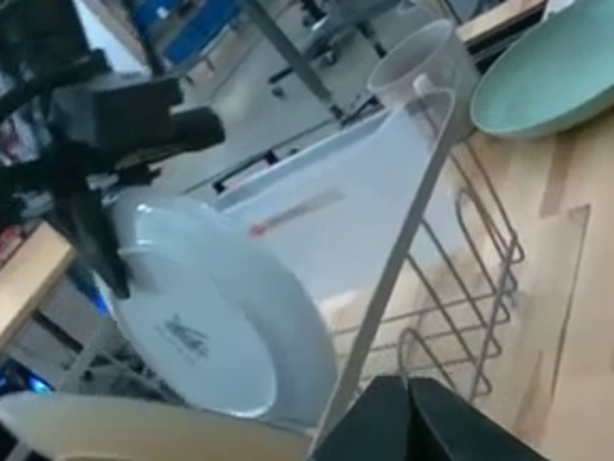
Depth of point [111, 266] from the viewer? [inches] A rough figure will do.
17in
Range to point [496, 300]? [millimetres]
461mm
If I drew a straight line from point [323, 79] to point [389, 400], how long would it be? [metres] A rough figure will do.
4.02m
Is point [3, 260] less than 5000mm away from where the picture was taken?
Yep
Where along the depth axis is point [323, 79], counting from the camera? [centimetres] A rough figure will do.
401cm
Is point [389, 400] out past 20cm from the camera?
Nope
